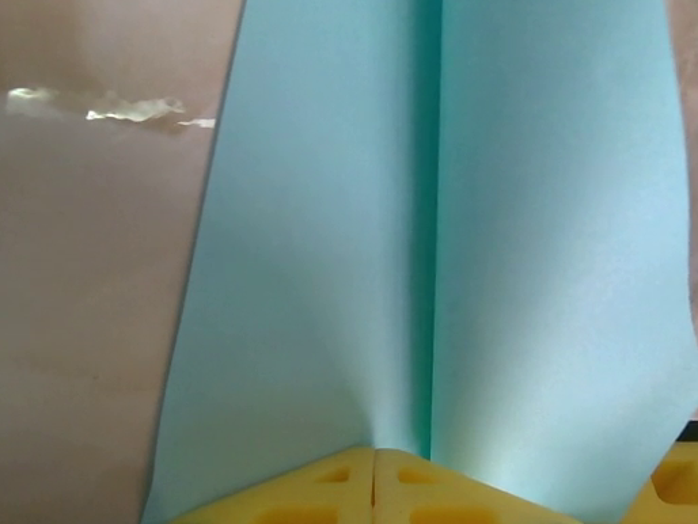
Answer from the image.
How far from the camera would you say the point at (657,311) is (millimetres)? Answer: I'd estimate 79 millimetres.
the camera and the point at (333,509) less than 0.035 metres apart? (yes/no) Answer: No
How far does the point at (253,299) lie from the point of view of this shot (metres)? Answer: The point at (253,299) sits about 0.066 metres away.
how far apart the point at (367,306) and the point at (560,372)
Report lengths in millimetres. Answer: It's about 32 millimetres.
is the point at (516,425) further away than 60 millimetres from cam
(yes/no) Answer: Yes
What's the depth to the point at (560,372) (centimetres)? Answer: Roughly 8.1 centimetres from the viewpoint.
